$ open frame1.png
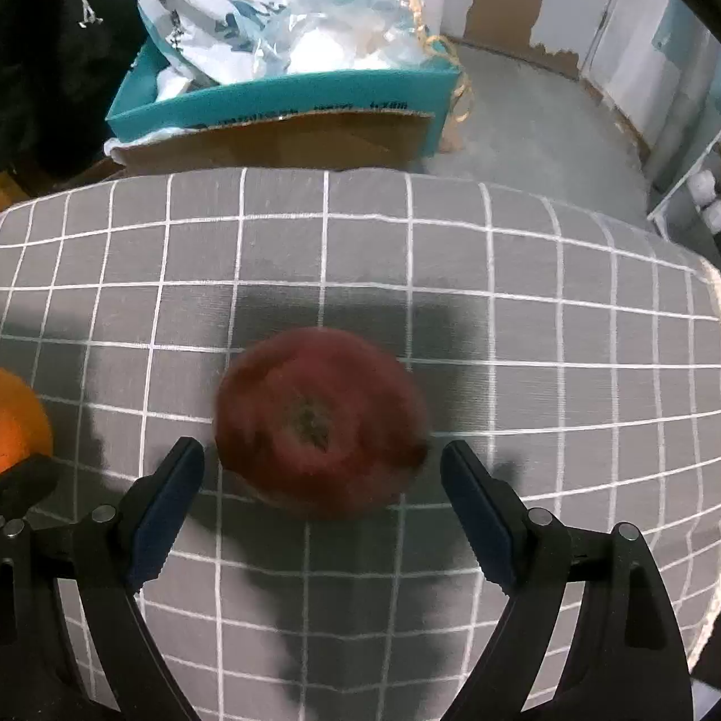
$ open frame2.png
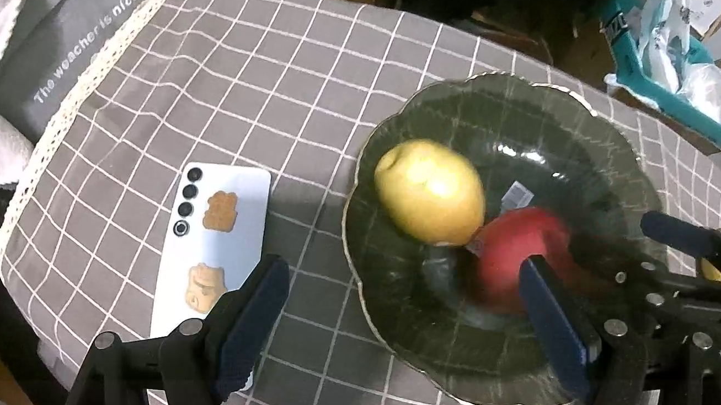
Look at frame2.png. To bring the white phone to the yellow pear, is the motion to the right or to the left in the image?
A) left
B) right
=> B
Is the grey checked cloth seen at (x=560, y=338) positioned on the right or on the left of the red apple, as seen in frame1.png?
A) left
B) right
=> B
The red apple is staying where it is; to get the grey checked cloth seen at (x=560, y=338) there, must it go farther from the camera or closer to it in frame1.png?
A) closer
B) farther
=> A
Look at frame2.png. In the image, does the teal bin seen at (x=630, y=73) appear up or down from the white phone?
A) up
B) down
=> A
